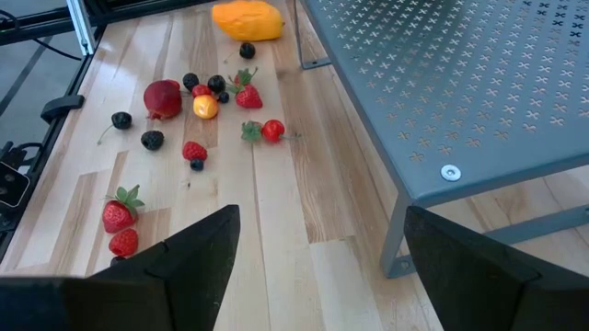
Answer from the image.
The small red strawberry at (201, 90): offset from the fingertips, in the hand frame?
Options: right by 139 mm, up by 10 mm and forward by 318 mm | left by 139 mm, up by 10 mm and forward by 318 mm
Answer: left by 139 mm, up by 10 mm and forward by 318 mm
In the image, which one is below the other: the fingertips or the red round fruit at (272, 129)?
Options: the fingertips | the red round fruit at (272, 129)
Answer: the fingertips
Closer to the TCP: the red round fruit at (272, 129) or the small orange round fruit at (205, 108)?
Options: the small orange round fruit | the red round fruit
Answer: the red round fruit
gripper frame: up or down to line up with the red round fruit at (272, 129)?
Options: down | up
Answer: down
